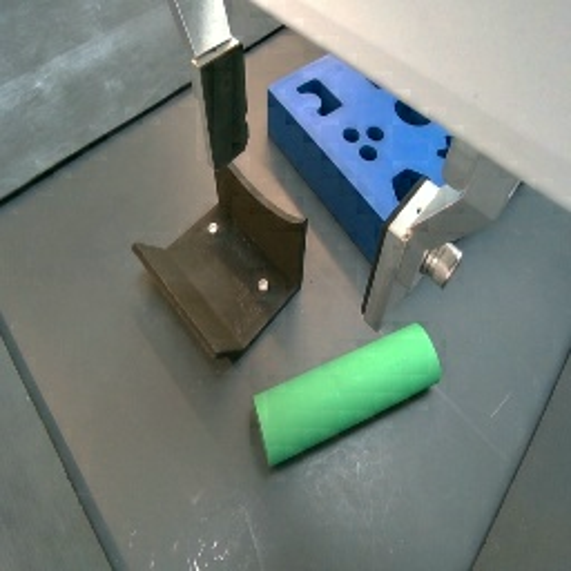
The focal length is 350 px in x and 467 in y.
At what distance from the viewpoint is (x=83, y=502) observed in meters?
0.259

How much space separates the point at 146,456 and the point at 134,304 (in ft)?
0.366

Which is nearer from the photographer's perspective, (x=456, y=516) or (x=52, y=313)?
(x=456, y=516)

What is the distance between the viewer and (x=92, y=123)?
1.390 feet

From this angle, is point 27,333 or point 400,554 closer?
point 400,554

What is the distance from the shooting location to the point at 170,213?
385mm

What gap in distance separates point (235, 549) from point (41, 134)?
1.302 feet

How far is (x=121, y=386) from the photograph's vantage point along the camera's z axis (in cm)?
29.8

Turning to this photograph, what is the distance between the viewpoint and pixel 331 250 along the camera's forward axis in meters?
0.365

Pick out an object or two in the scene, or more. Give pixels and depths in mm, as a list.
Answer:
- fixture (224, 271): 344 mm
- board (351, 146): 361 mm

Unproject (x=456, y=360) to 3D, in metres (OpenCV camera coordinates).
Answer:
(0.160, 0.051, 0.313)

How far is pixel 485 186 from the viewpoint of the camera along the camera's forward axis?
0.083m

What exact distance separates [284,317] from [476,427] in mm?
177

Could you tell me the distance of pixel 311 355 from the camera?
0.313 m

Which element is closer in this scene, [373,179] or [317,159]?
[373,179]

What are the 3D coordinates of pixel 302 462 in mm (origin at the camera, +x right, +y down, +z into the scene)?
(18, 105, 274)

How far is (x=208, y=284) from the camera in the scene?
0.336 meters

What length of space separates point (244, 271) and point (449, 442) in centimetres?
21.3
